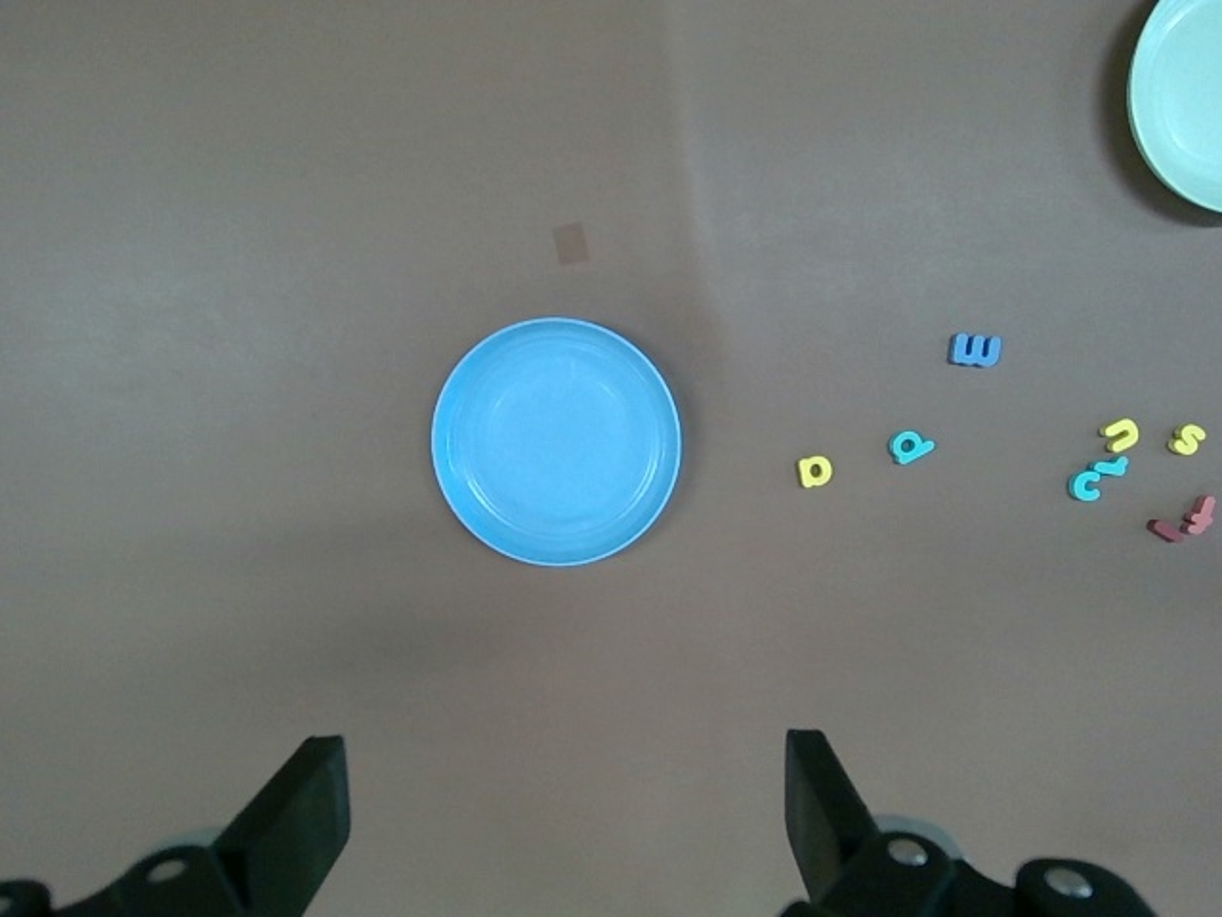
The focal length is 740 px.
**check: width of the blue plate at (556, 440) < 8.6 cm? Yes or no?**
no

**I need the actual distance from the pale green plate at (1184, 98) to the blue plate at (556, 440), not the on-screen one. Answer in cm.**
54.6 cm

